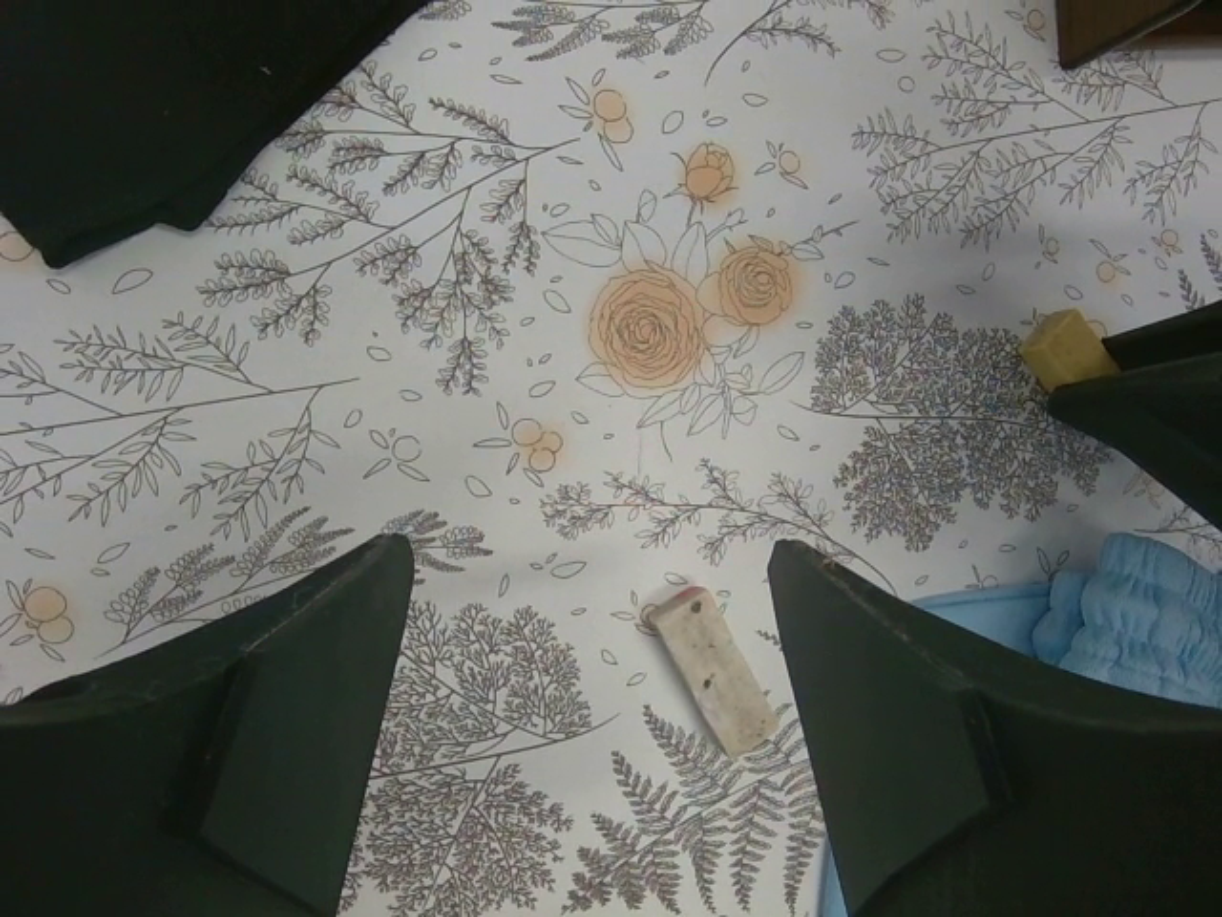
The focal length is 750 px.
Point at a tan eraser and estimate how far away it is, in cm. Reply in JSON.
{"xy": [1062, 352], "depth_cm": 26.6}
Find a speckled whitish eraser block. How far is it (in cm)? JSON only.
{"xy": [697, 639], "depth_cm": 23.7}
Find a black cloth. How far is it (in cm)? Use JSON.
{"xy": [138, 104], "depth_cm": 19.3}
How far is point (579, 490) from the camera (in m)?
0.24
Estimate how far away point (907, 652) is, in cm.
8.9
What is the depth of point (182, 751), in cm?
7.0
